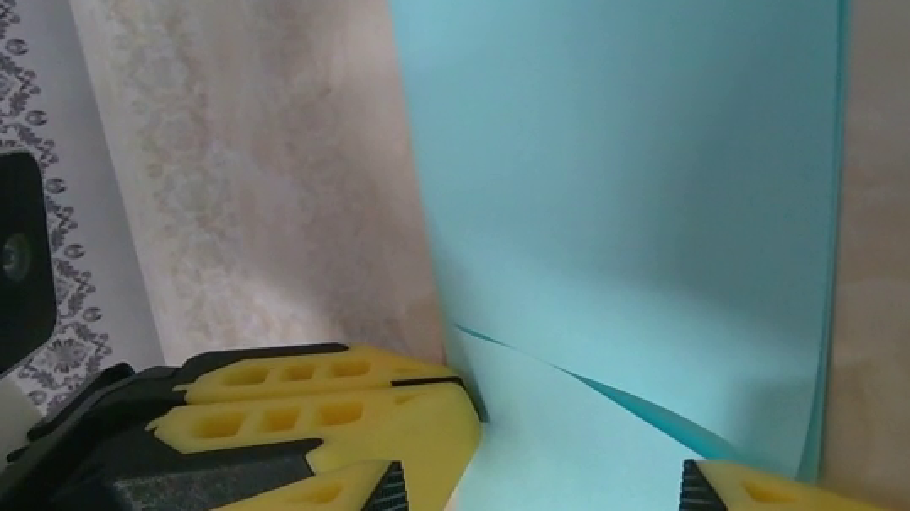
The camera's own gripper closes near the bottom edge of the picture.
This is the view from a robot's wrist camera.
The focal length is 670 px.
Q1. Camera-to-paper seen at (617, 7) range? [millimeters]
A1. 97

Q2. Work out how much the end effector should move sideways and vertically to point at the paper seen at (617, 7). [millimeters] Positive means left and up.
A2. -11, 61

